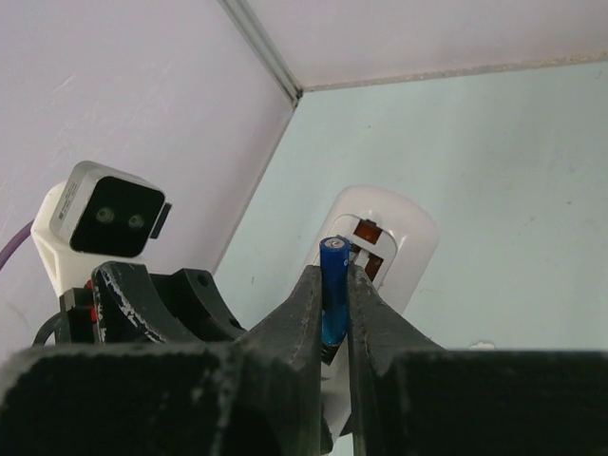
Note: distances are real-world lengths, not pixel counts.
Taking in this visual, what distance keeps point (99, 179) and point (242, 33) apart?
0.707m

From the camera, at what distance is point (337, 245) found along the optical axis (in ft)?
0.445

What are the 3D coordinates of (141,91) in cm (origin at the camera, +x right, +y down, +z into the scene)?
(-25.3, -21.3, 66.0)

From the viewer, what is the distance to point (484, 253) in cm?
50.1

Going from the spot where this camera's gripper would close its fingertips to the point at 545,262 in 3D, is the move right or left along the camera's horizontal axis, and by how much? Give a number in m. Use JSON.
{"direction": "right", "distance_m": 0.273}

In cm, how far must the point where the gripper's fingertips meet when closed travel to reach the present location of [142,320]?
8.4

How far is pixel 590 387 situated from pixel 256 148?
2.849 feet

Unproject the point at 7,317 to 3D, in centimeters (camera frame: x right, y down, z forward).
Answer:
(-37.4, 11.4, 54.4)

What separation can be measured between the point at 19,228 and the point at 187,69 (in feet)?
1.192

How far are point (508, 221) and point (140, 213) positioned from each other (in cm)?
44.9

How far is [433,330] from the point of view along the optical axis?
485mm

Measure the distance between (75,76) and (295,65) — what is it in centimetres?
43.1

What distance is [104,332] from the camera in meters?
0.176

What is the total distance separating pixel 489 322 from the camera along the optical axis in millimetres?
456

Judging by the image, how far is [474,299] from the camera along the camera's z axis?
478mm

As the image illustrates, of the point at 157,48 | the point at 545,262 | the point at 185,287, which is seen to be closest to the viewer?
the point at 185,287

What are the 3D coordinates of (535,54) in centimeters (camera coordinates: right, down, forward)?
(37.3, -28.0, 62.7)

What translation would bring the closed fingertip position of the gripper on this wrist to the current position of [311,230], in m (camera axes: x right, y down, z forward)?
(0.001, -0.014, 0.520)

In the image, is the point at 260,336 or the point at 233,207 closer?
the point at 260,336

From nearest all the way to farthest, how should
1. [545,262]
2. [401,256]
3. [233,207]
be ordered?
[401,256]
[545,262]
[233,207]

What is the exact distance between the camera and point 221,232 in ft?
2.655

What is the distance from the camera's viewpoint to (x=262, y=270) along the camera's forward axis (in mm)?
676

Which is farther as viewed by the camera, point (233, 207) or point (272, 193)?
point (233, 207)

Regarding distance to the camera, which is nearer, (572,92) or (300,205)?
(572,92)

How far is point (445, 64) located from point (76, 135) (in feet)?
1.979

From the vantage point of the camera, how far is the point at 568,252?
17.74 inches

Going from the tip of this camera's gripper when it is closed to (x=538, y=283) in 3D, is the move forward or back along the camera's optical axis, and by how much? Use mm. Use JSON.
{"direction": "forward", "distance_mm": 301}
